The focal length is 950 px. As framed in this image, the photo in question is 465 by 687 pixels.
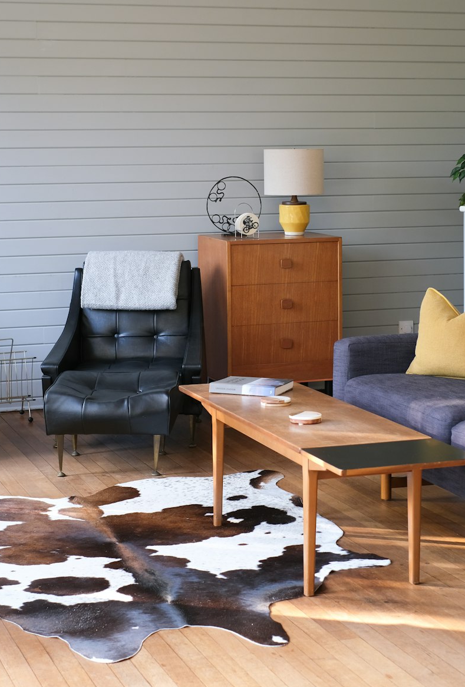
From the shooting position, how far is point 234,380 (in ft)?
13.1

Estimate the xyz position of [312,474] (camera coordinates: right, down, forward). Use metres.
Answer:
(0.25, 0.42, 3.04)

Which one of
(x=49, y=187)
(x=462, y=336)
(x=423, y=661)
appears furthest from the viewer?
(x=49, y=187)

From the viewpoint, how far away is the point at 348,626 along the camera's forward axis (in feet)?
9.60

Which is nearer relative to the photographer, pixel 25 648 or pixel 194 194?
pixel 25 648

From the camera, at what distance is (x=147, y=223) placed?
5.92m

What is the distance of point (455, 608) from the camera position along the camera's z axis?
304cm

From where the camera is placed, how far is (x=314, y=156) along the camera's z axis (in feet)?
18.5

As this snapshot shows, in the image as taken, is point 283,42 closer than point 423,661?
No

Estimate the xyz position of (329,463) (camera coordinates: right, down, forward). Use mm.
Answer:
(294, 364, 2911)

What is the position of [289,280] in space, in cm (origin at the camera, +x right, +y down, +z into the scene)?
(33, -37, 558)

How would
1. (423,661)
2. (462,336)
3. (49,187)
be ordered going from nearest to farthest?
(423,661) < (462,336) < (49,187)

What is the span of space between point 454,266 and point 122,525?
3.68 metres

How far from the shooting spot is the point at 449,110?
6.45 m

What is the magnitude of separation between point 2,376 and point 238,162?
1993 millimetres

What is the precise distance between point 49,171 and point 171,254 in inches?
39.0

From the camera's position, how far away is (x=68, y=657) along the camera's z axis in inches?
108

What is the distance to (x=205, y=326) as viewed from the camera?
19.7 feet

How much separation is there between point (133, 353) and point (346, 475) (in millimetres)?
2688

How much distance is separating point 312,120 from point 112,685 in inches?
172

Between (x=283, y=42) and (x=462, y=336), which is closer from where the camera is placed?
(x=462, y=336)

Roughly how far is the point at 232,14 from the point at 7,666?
14.4 feet

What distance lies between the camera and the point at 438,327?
4393mm
